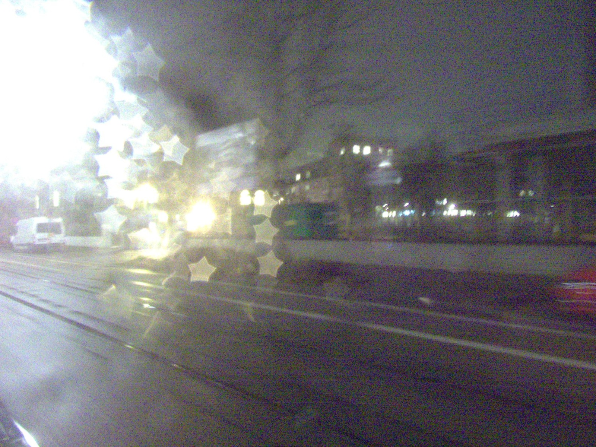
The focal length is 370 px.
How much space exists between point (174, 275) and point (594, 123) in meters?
16.6

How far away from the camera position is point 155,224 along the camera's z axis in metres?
50.3

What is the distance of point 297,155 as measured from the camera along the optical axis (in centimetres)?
1165

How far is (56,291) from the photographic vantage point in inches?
357

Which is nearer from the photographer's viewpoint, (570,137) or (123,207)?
(570,137)

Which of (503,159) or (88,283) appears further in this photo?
(503,159)

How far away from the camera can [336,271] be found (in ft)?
35.0

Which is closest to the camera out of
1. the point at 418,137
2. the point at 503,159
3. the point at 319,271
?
the point at 418,137

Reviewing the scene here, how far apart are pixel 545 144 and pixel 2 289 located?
19118mm

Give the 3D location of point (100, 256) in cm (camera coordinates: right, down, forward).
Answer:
(-1275, 208, 2344)

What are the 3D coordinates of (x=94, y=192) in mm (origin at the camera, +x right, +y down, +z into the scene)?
(-26311, -3899, 46888)

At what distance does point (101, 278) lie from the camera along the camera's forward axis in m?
12.1

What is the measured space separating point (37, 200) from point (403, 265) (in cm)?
6283

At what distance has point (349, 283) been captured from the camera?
9.78 meters

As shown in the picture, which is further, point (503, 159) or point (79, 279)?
point (503, 159)

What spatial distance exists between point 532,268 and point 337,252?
6.54m

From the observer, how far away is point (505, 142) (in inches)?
673

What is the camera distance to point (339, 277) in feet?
33.0

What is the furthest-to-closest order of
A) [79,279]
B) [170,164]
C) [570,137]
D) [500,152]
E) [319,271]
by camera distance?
[170,164], [500,152], [570,137], [79,279], [319,271]

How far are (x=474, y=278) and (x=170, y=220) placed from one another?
125 ft

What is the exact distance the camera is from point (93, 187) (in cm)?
4661

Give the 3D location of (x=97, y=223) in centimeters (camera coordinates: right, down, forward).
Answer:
(-2252, 4, 4076)

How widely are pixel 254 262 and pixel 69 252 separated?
21.8 meters
